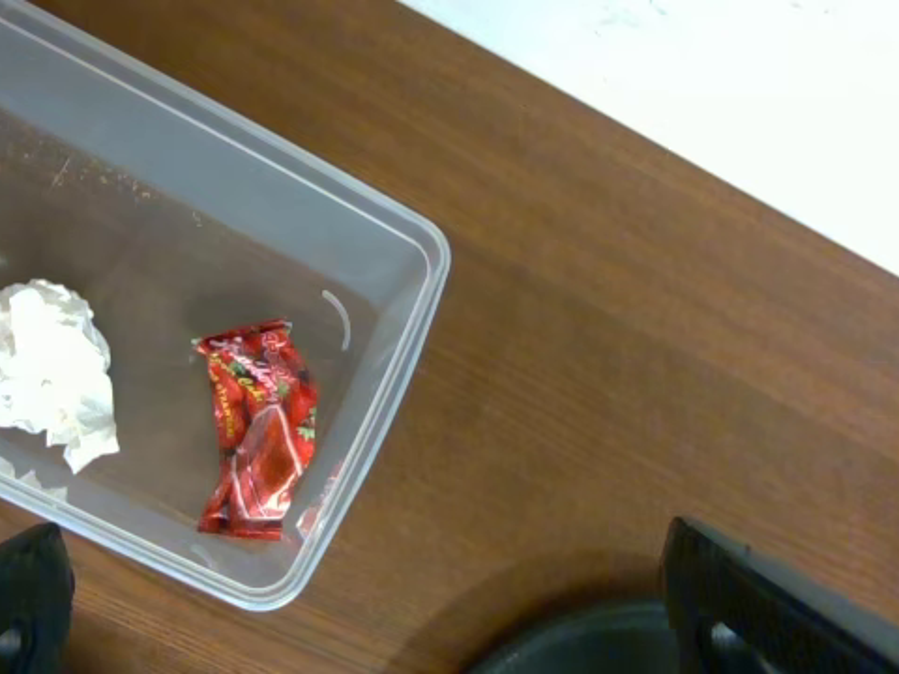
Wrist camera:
Q1. Please say distance from gripper finger tip until the tissue wad at column 29, row 380. Round it.
A1. 26 centimeters

Q2. In which lateral direction, left or right, does the red wrapper at column 263, row 386 sit relative to the gripper?
A2. Left

Q3. How deep is the red wrapper at column 263, row 386 relative to the fingertips, in the gripper's pointing direction? Round it.
A3. 21 centimeters

